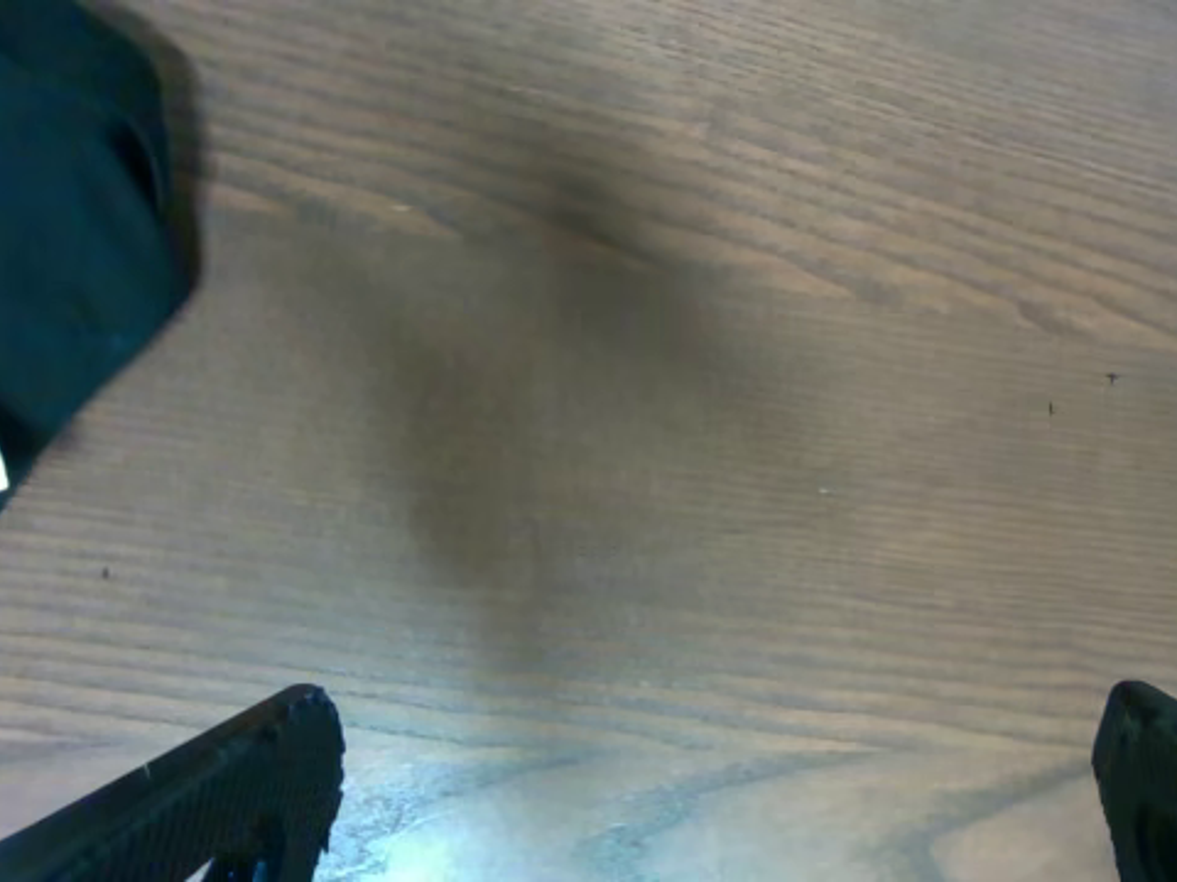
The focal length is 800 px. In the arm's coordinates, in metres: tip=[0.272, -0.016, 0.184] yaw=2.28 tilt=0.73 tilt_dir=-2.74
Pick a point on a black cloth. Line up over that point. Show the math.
Black cloth: at (47, 270)
Where the gripper would land: (555, 661)
Offset right in the picture ≈ -0.158 m
Offset up in the picture ≈ 0.112 m
Picture right, in the arm's axes = (cos(yaw), sin(yaw)) = (cos(2.28), sin(2.28)) = (-0.651, 0.759)
Picture up, in the arm's axes = (-sin(yaw), cos(yaw)) = (-0.759, -0.651)
Move = offset right · picture right + offset up · picture up = -0.158 · (-0.651, 0.759) + 0.112 · (-0.759, -0.651) = (0.018, -0.193) m
Target = tip + move = (0.272, -0.016) + (0.018, -0.193) = (0.290, -0.209) m
Length of the move = √(0.018² + (-0.193)²) = 0.194 m
Lined up before the move (within 0.02 m)? 0.194 ≥ 0.02, so no
